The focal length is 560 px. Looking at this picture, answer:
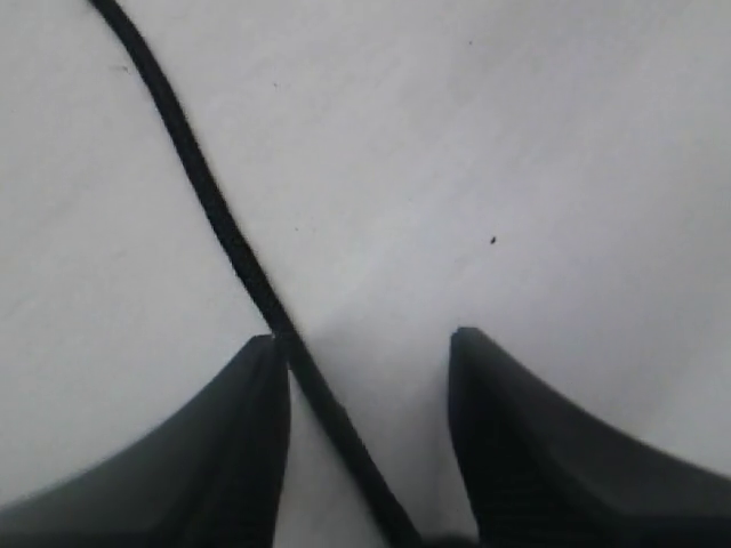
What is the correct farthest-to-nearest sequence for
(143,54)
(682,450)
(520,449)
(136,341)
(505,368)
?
(143,54) → (136,341) → (682,450) → (505,368) → (520,449)

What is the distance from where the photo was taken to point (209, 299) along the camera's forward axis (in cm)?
15.6

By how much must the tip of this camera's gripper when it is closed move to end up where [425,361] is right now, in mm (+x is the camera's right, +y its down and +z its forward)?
(14, -2, 26)

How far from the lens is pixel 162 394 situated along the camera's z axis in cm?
15.1

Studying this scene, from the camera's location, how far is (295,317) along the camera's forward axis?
0.152 m

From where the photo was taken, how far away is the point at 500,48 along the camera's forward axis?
16.6 cm

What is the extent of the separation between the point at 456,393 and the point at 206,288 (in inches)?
3.11

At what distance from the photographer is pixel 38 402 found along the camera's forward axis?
154mm

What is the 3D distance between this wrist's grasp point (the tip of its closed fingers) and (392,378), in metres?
0.026

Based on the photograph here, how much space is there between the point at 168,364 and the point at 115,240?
4.0cm

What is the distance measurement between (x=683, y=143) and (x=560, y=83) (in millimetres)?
36

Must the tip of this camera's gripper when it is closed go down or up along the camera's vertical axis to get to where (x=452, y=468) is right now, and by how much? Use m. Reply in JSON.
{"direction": "down", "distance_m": 0.022}

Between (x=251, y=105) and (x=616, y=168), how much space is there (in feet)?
0.347

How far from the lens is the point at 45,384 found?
15.5 cm

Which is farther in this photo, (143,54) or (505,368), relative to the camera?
(143,54)

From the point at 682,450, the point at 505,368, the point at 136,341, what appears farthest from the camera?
the point at 136,341

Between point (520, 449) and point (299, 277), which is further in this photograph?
point (299, 277)

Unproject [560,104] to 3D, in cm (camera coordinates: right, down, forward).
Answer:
(5.5, -4.1, 16.0)

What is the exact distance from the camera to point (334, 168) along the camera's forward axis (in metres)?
0.162

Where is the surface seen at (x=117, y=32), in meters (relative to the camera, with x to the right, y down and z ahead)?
(-0.079, -0.069, 0.181)

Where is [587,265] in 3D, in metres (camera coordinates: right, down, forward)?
(0.058, 0.005, 0.148)

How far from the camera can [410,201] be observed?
0.157m

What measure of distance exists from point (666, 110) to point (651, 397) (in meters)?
0.078

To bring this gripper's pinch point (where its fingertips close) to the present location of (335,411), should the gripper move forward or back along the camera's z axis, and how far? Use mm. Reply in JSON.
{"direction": "forward", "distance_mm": 25}

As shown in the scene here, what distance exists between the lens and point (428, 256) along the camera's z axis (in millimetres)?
153

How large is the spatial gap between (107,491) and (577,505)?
0.049 meters
